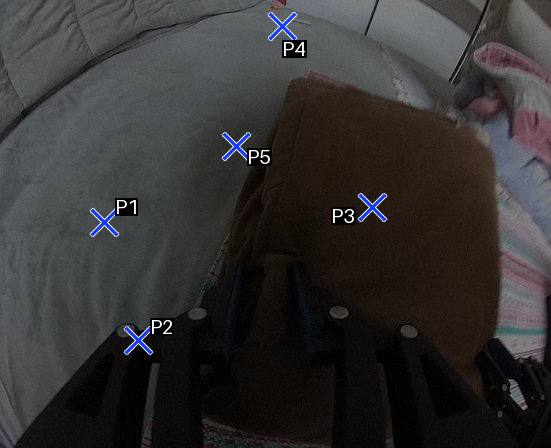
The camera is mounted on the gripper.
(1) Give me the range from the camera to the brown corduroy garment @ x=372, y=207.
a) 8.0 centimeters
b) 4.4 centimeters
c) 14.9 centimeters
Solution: c
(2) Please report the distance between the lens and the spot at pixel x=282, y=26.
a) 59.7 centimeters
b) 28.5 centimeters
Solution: a
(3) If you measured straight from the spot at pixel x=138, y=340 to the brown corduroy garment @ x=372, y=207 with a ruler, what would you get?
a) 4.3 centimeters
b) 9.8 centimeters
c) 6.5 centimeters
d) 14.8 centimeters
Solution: d
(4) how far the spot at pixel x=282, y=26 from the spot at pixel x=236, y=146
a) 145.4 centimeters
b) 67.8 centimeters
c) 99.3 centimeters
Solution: b
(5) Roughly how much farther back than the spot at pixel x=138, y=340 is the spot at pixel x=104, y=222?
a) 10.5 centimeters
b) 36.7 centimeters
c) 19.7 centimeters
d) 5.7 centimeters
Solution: a
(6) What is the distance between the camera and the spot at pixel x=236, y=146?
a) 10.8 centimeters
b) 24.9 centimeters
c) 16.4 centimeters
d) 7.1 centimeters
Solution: b
